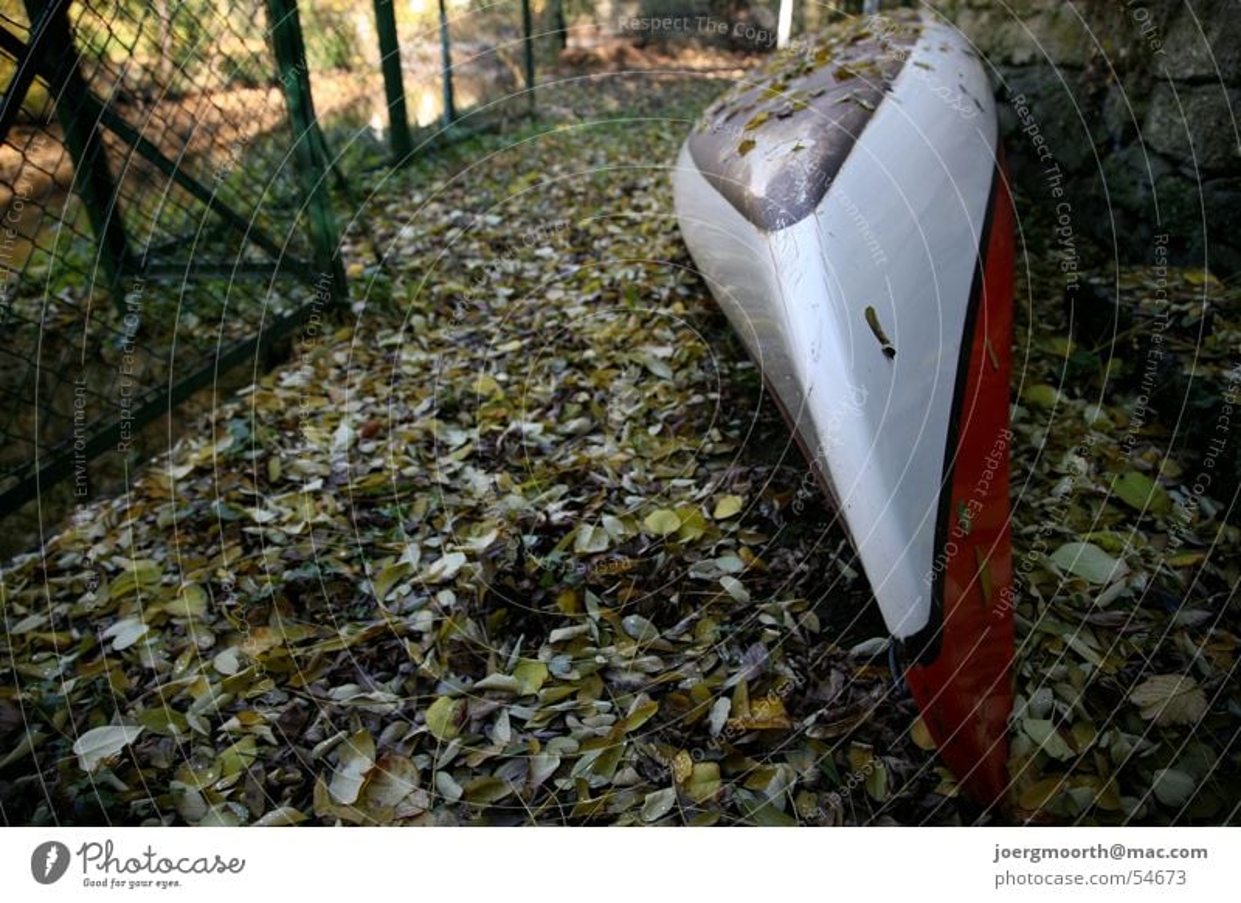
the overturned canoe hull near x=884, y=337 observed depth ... 1.8 meters.
